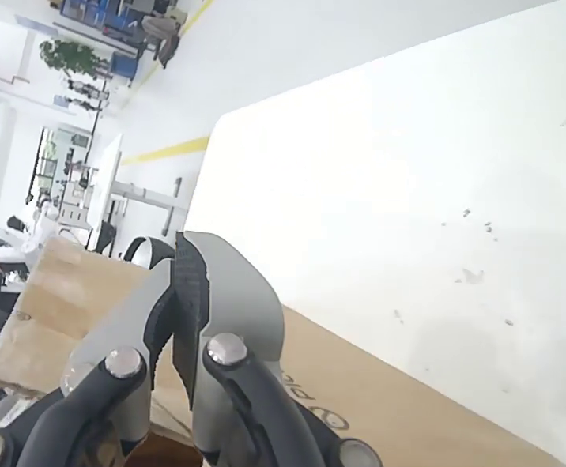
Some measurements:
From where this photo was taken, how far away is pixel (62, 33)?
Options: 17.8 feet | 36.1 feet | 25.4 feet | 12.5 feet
17.8 feet
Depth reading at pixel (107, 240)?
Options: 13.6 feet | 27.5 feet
13.6 feet
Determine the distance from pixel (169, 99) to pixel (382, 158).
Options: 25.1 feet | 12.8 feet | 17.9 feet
12.8 feet
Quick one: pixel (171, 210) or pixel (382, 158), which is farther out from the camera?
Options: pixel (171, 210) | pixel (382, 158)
pixel (171, 210)
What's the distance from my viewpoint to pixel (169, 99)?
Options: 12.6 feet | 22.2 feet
12.6 feet
